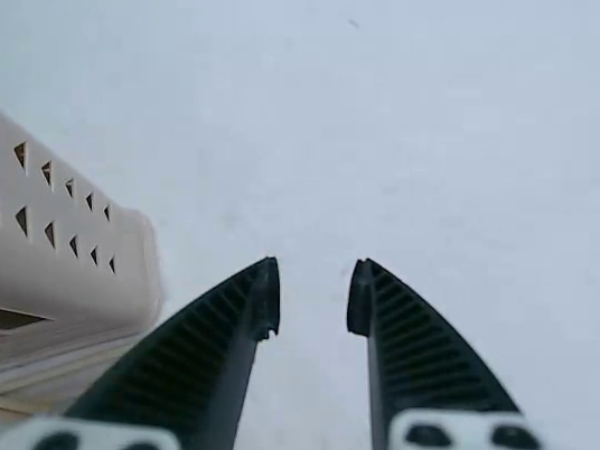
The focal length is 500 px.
measured depth of the spot at (139, 38): 346 millimeters
the spot at (348, 130) to the spot at (556, 434) straight line: 189 millimeters
the spot at (556, 434) camera distance: 232 millimeters
the spot at (422, 311) depth estimate: 114 millimeters
the spot at (348, 130) depth value: 299 millimeters
the spot at (221, 153) range from camera: 308 millimeters
depth at the spot at (507, 308): 252 millimeters
distance from the spot at (139, 38) to the spot at (151, 52): 16 millimeters
